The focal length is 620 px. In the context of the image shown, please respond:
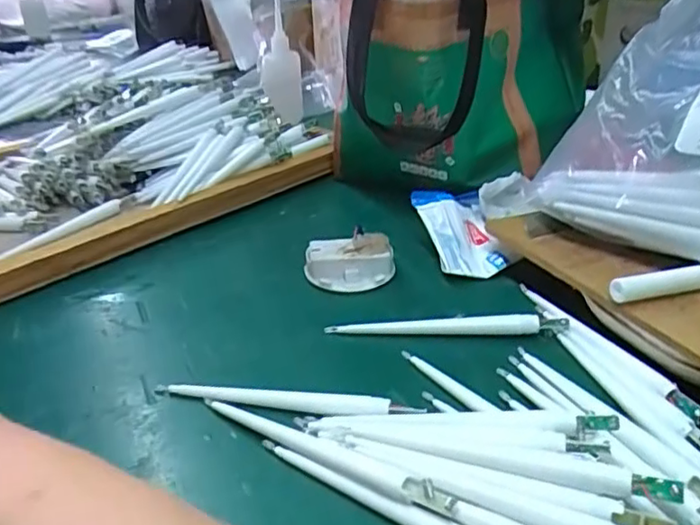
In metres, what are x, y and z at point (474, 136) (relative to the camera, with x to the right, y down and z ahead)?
(0.102, -0.103, 0.513)

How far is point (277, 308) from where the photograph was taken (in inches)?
16.31

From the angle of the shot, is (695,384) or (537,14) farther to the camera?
(537,14)

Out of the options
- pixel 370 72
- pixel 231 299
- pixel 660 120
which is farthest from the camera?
pixel 370 72

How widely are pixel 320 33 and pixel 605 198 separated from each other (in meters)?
0.539

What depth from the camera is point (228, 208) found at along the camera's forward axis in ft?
1.786

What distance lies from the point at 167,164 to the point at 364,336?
0.993 ft

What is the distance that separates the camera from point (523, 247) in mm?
422

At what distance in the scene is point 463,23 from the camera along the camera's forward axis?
0.467m

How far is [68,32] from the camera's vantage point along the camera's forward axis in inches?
71.54

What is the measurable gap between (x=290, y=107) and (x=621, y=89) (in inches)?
21.35

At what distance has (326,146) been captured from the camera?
626 mm

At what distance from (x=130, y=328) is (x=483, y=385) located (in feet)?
0.727

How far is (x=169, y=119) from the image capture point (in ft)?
1.957

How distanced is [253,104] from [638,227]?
432 millimetres

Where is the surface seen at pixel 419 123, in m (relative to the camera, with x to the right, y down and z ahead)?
(0.056, -0.112, 0.503)

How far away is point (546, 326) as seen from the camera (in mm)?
372

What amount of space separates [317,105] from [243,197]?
0.347 metres

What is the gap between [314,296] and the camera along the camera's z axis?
42.1 cm

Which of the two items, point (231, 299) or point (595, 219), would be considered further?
point (231, 299)

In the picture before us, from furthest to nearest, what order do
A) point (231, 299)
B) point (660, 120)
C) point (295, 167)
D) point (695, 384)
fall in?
point (295, 167), point (231, 299), point (660, 120), point (695, 384)

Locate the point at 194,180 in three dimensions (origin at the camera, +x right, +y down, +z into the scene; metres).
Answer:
(-0.142, -0.074, 0.569)
